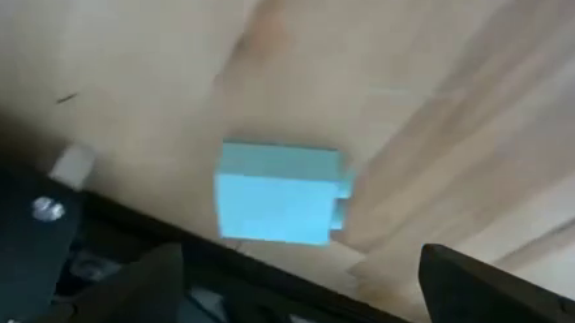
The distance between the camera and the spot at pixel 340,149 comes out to 14.0 centimetres.
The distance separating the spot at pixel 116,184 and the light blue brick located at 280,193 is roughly 6.7 centimetres.
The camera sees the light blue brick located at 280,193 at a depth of 13.8 centimetres.
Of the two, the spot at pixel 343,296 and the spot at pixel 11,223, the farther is the spot at pixel 343,296.
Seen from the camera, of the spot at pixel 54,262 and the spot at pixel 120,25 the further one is the spot at pixel 54,262.
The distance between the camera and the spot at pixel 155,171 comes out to 15.4 centimetres.
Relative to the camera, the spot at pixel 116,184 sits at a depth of 16.0 centimetres.
